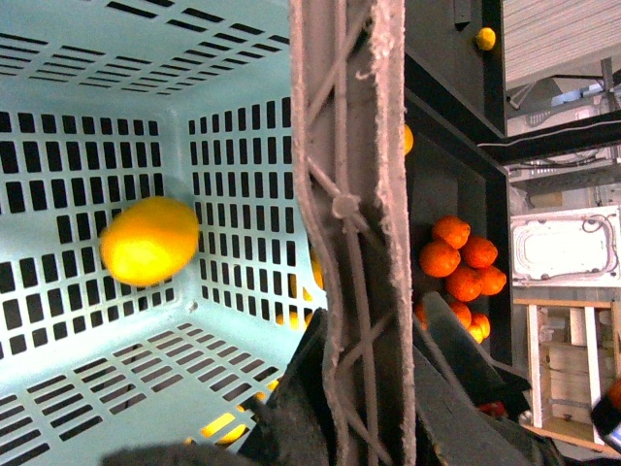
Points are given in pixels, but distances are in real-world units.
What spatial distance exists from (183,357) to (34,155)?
18.6 centimetres

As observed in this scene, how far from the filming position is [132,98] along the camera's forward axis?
0.998ft

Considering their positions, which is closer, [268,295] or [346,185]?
[346,185]

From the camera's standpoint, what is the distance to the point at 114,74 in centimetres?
24.7

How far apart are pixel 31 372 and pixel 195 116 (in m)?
0.234

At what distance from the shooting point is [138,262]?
0.933 ft

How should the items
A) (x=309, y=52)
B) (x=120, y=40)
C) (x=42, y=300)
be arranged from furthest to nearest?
(x=42, y=300)
(x=120, y=40)
(x=309, y=52)

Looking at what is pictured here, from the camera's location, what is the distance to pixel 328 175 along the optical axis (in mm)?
69

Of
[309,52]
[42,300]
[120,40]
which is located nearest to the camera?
[309,52]

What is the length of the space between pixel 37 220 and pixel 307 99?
0.950 ft

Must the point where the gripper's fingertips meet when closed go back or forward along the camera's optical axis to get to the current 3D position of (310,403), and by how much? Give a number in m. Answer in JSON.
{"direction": "back", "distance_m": 0.032}

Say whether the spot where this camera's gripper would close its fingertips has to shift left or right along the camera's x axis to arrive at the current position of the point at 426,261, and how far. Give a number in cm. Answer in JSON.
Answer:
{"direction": "right", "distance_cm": 26.2}

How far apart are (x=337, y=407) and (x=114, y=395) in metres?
0.263

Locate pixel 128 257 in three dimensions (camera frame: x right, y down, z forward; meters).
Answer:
(-0.132, 0.014, 0.281)

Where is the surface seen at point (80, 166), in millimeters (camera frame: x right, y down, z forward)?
(-178, -55, 297)

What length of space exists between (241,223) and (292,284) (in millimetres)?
70

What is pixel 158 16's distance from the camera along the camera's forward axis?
0.588 ft

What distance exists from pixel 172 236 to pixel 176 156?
9.1 cm

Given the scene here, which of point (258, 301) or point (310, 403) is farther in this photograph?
point (258, 301)

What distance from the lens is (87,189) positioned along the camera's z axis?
0.304 metres

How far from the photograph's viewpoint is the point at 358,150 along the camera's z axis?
0.068 m

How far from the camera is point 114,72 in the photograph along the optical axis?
0.797 feet

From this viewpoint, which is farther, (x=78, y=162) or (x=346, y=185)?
(x=78, y=162)

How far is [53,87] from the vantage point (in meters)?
0.257

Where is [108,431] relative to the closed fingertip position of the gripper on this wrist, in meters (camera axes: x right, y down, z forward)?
(-0.135, 0.100, 0.138)

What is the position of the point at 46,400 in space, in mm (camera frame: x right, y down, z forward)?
(-184, 113, 267)

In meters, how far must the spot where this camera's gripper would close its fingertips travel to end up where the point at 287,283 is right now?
0.211
